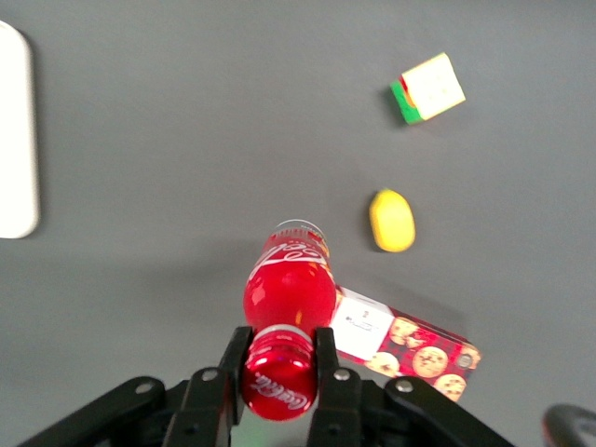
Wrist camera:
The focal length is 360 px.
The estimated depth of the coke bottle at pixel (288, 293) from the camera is 0.176 m.
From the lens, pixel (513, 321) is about 0.543 m away.
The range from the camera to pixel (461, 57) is 0.469 m.
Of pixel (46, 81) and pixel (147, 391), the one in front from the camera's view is pixel (147, 391).
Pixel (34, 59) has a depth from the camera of 0.441 m.
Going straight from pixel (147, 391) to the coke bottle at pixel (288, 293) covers 0.084 m.
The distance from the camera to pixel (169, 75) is 0.453 m.
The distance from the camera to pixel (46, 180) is 0.467 m.
